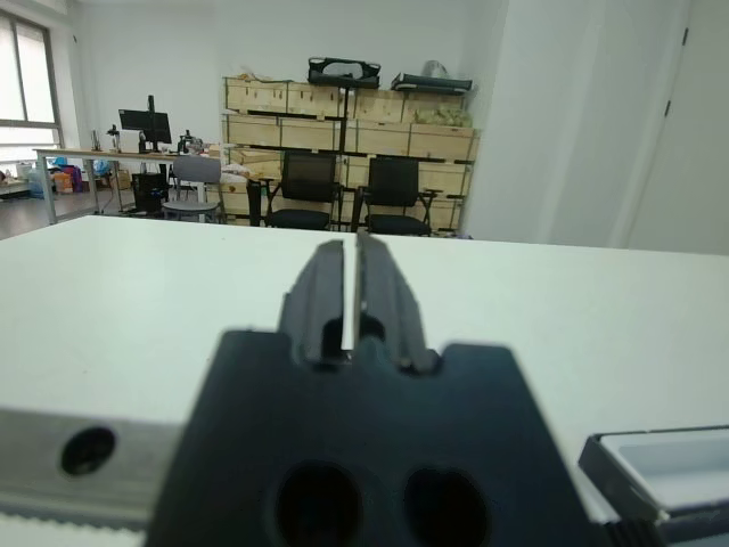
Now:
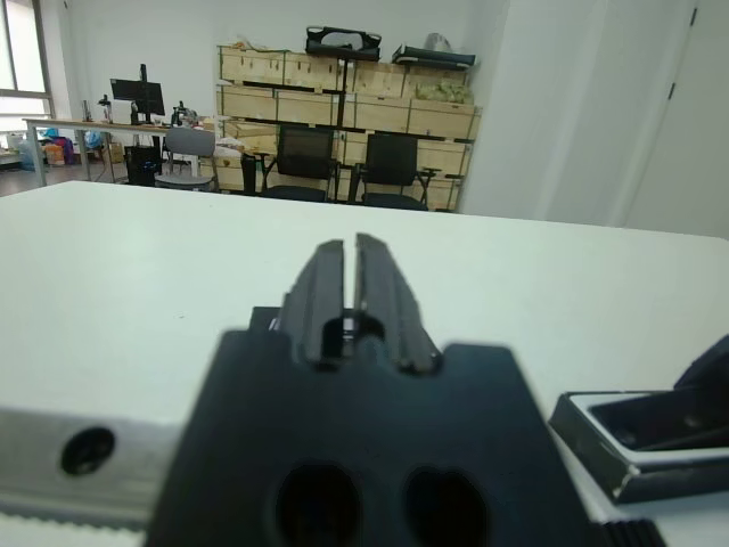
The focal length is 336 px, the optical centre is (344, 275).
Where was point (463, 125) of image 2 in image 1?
[462, 147]
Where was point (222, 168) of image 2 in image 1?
[228, 193]
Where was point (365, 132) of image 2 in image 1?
[366, 156]
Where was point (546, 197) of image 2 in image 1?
[547, 215]
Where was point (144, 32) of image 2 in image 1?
[151, 65]
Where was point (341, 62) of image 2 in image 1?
[342, 90]
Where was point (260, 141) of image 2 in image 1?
[264, 167]
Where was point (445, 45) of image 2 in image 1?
[443, 71]
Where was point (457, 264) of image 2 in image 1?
[469, 294]
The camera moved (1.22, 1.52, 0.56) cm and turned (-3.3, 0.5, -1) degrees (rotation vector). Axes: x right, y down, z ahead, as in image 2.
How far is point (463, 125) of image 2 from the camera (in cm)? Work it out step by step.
Same point in image 1: (462, 147)
Lens distortion: small
Corrected for the turn = (462, 147) rotated by (3.3, -0.5, 1) degrees = (464, 127)
Shift in y = 127 - 125 = 2 px, too small to triangulate
Estimated depth ~ 254.0 cm
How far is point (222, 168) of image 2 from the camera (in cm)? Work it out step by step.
Same point in image 1: (228, 193)
Lens distortion: small
Corrected for the turn = (228, 193) rotated by (3.3, -0.5, 1) degrees = (224, 170)
Shift in x = 224 - 222 = 2 px, too small to triangulate
Estimated depth ~ 249.3 cm
